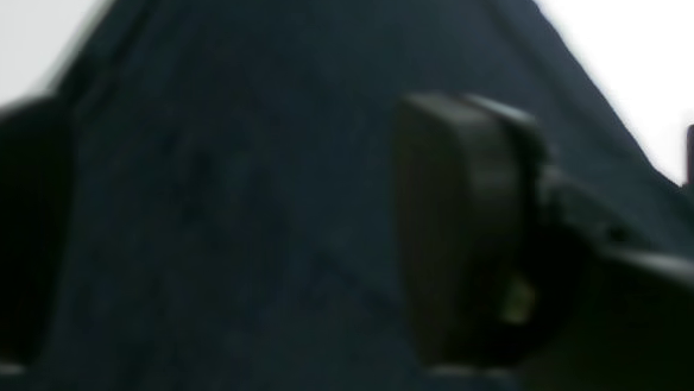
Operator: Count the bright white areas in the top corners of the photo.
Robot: There are two.
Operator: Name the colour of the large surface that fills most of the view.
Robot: It is a very dark navy blue, close to black.
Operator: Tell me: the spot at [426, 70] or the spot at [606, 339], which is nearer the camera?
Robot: spot at [606, 339]
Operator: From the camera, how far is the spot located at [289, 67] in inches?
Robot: 10.4
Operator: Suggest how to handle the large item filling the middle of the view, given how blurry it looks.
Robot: Back up for a clearer view first.
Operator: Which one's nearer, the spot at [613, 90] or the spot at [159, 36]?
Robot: spot at [159, 36]
